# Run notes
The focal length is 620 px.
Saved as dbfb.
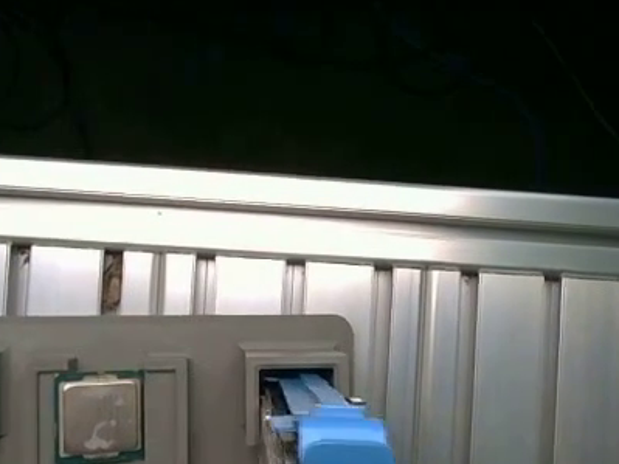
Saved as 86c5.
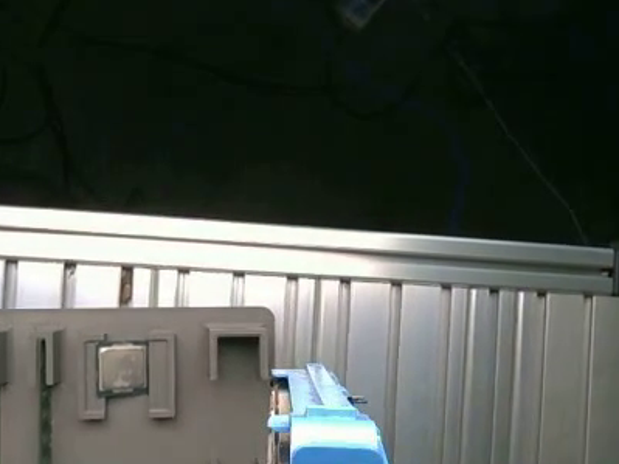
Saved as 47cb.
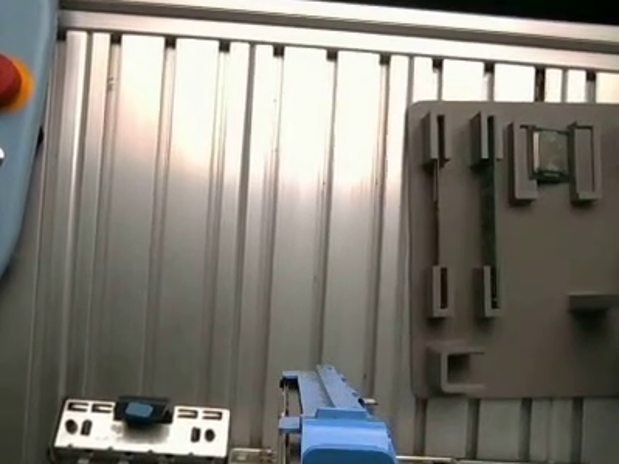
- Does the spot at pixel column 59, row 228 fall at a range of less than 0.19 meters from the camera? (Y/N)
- N
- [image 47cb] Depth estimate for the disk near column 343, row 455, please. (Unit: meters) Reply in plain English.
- Roughly 0.106 meters.
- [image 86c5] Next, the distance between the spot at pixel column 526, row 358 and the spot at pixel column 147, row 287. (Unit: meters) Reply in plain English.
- Roughly 0.294 meters in a straight line.
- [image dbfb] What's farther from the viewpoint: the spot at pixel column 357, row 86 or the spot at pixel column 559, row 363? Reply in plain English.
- The spot at pixel column 357, row 86, it's more distant.
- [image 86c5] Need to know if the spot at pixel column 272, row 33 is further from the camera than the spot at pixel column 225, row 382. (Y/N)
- Y
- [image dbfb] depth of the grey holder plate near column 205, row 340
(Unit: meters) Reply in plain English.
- 0.259 meters, roughly.
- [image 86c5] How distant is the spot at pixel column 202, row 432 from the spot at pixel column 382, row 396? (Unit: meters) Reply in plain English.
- About 0.135 meters apart.
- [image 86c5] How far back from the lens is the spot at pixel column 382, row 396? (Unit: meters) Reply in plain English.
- The depth is 0.452 meters.
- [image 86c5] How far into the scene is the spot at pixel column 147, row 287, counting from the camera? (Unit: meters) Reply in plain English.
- Somewhere near 0.434 meters.
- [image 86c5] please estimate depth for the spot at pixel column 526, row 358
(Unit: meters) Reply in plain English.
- Around 0.474 meters.
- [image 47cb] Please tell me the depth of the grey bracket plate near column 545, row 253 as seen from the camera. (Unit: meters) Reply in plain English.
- The depth is 0.456 meters.
